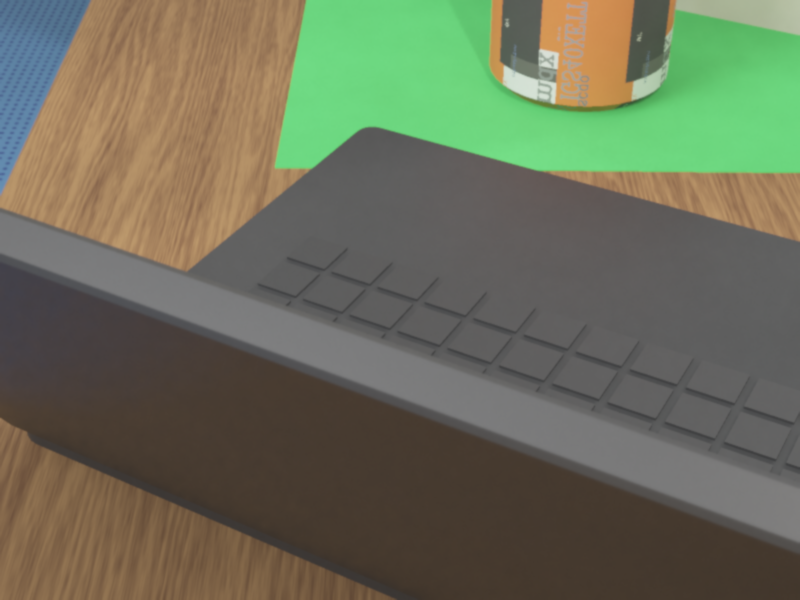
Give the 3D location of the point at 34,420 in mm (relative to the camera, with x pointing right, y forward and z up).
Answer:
(-104, 381, -34)

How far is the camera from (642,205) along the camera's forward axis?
0.520 m

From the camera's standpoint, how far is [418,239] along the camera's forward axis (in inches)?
19.72

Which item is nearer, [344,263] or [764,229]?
[344,263]

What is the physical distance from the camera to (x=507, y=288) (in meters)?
0.475

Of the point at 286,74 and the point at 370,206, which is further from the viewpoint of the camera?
the point at 286,74

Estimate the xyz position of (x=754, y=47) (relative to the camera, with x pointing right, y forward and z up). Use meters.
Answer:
(0.174, 0.661, 0.124)

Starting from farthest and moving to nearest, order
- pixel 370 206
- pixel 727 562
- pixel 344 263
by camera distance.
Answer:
pixel 370 206
pixel 344 263
pixel 727 562

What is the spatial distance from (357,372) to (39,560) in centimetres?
24.2

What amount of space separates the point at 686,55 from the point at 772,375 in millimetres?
262

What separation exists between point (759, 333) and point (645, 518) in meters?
0.299

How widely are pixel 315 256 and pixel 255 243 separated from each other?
25 millimetres

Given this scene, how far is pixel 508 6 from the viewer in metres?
0.593

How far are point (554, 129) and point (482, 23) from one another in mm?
115

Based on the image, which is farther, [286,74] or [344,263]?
[286,74]

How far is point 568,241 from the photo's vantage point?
1.639 ft

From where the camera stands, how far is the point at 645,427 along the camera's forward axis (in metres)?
0.414

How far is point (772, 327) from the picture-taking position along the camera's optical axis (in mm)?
457

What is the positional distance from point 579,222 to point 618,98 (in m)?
0.111

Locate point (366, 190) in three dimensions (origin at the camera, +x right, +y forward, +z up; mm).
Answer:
(-13, 529, 43)

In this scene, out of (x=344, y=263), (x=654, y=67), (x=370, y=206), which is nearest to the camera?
(x=344, y=263)

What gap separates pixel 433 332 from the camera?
0.453 metres

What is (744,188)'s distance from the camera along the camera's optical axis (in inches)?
21.82
